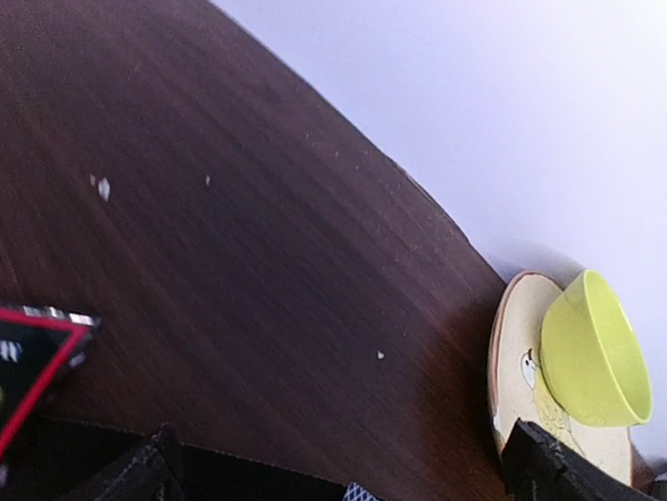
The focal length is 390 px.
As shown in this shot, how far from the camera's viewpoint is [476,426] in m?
0.179

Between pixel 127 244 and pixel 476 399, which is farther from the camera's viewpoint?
pixel 476 399

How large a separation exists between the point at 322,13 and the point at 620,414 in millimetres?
322

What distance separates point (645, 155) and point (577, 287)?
0.101 metres

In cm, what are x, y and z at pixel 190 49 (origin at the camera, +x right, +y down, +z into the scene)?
(-9.0, -12.6, 20.8)

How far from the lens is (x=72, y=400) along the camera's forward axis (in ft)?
0.305

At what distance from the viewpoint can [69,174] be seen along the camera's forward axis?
128mm

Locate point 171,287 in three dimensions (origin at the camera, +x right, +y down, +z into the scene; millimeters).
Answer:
(-59, 14, 132)

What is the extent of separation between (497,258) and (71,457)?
0.922ft

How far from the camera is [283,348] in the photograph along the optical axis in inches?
5.74

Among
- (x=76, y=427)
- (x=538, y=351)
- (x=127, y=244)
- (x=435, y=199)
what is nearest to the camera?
(x=76, y=427)

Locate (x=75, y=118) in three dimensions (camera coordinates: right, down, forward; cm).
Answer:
(-11.6, -5.9, 14.0)

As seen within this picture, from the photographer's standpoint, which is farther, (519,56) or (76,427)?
(519,56)

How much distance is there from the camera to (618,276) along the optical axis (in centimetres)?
23.5

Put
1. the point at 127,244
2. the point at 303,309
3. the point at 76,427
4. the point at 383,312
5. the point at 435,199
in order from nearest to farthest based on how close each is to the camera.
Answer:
the point at 76,427
the point at 127,244
the point at 303,309
the point at 383,312
the point at 435,199

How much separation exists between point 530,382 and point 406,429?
0.102 meters

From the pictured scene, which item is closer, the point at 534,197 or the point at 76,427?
the point at 76,427

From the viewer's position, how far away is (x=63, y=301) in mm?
106

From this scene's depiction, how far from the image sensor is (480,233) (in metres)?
0.270

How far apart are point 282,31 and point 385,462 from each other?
11.11 inches

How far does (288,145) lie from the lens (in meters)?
0.210

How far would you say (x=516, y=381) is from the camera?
0.653 ft

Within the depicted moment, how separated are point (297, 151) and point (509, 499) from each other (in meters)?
0.228
